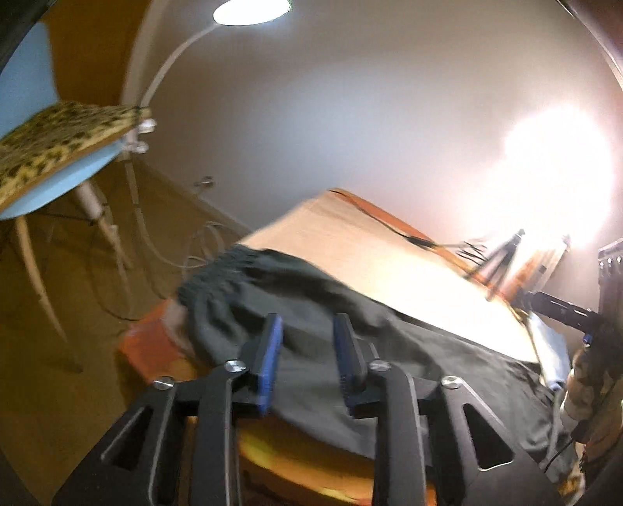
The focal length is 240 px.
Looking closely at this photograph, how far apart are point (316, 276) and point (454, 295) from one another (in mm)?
319

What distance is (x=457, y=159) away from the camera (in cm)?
49.7

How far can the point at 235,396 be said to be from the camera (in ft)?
0.217

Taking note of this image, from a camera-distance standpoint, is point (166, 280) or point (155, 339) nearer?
point (155, 339)

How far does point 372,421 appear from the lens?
15.8 centimetres

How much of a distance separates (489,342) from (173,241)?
0.890 metres

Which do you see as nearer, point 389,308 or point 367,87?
point 389,308

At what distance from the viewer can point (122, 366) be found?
0.494 ft

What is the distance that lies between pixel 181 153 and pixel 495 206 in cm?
111.8

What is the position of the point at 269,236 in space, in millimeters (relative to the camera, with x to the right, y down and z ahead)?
(-56, -36, 340)

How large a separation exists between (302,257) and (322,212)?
0.157 metres

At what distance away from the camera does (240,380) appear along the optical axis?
7.1 cm

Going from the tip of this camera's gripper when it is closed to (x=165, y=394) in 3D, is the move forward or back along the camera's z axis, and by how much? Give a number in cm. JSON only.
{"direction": "back", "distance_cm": 7.2}

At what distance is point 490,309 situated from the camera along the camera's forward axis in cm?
43.1

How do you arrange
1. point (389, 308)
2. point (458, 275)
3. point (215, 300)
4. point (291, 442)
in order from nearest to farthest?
point (291, 442) → point (215, 300) → point (389, 308) → point (458, 275)

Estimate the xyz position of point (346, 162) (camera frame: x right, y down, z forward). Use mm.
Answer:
(106, -274, 619)

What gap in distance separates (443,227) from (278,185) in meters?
0.517

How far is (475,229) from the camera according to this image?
0.553m

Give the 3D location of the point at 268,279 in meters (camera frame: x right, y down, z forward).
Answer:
(-0.043, 0.020, 0.251)

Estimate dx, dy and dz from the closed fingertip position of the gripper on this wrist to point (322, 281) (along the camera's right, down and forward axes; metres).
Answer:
(0.015, -0.012, 0.128)

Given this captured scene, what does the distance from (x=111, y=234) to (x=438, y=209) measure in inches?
34.26

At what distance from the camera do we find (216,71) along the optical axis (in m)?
0.596

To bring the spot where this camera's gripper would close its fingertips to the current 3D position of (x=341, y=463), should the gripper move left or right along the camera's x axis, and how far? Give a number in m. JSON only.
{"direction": "right", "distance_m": 0.026}

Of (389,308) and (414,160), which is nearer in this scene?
(389,308)

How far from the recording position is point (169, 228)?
0.732 m

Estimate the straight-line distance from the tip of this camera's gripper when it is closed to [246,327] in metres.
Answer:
0.086

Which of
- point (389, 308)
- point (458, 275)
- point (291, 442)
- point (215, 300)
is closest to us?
point (291, 442)
